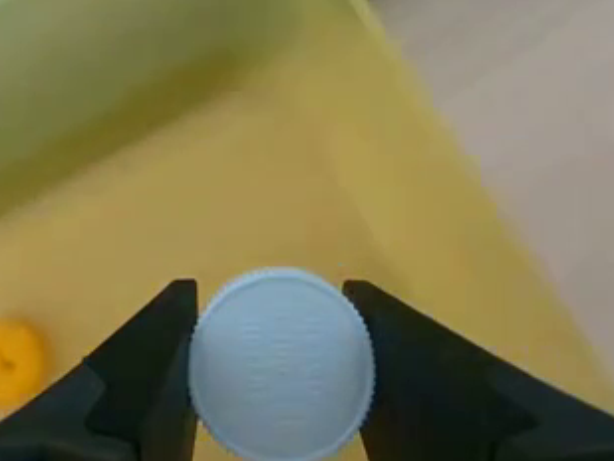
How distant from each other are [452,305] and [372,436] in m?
0.063

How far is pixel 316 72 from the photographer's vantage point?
148 millimetres

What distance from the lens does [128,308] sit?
0.155m

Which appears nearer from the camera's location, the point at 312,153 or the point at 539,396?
the point at 539,396

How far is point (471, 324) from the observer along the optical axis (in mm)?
152

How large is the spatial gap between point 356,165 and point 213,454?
76mm

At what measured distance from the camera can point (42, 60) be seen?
11.1 cm

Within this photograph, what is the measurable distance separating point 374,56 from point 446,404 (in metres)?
0.056

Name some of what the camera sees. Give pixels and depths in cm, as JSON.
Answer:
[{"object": "bottle", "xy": [281, 368], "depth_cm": 8.9}]

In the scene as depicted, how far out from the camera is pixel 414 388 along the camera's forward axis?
80mm

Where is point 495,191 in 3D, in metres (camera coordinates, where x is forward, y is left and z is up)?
(0.157, -0.043, 0.009)

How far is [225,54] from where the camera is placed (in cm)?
14.8

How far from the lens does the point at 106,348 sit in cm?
7.7

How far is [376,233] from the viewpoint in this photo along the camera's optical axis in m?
0.156

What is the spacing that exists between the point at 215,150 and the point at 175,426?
9.2 cm

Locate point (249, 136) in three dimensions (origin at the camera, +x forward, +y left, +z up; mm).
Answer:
(160, 15, 24)

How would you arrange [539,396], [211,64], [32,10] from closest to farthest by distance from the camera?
[539,396] → [32,10] → [211,64]

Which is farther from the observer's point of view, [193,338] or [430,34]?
[430,34]
